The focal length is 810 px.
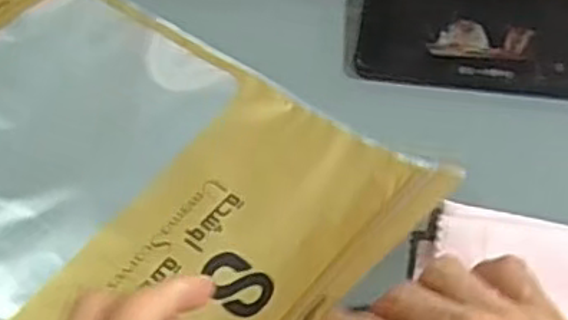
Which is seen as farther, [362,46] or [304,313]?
[362,46]

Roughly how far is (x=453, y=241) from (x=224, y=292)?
0.407 feet

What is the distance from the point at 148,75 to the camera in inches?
20.60

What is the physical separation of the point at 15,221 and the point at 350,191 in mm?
196

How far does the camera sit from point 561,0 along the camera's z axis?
523 millimetres

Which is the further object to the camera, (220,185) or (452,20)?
(452,20)

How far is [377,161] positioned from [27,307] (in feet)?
0.700

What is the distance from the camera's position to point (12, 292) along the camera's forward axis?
43.8cm

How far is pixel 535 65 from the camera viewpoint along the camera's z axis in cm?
50.4

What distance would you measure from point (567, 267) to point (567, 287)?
11mm

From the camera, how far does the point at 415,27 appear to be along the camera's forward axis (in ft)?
1.709

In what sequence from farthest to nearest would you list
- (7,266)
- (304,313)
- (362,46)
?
(362,46)
(7,266)
(304,313)

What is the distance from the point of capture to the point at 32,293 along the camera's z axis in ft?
1.440

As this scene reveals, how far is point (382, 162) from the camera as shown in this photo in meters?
0.472

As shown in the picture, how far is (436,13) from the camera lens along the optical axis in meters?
0.525

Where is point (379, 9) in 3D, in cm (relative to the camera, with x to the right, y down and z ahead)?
(6.2, -9.8, 53.0)

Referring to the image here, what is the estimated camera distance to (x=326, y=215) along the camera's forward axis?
1.507 ft

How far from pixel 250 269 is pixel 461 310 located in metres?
0.144

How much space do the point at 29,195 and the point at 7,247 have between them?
38 millimetres

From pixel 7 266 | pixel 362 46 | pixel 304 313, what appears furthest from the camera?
pixel 362 46

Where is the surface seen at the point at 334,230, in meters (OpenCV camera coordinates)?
(0.029, 0.040, 0.454)

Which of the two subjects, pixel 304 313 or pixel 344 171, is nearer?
pixel 304 313

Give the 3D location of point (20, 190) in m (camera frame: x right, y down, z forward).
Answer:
(-0.159, 0.018, 0.481)
